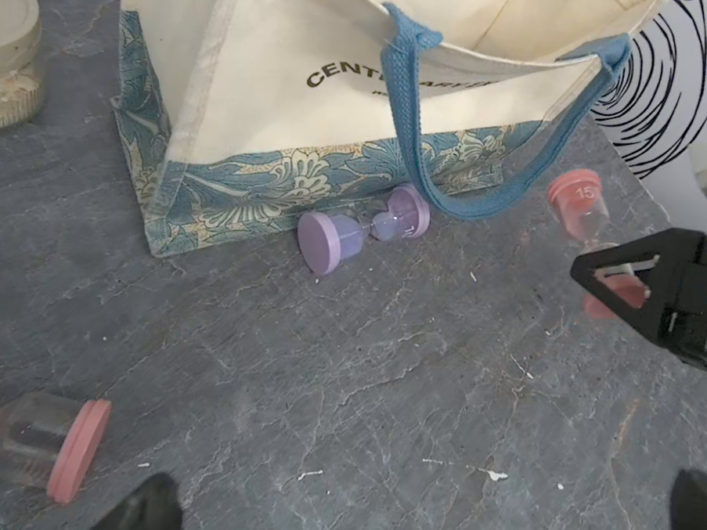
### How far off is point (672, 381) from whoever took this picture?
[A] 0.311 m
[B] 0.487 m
B

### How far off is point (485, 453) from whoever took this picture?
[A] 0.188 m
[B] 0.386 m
B

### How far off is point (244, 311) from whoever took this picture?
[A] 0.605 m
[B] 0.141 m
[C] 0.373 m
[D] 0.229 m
C

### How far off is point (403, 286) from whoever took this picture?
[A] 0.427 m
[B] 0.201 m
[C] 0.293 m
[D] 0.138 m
A

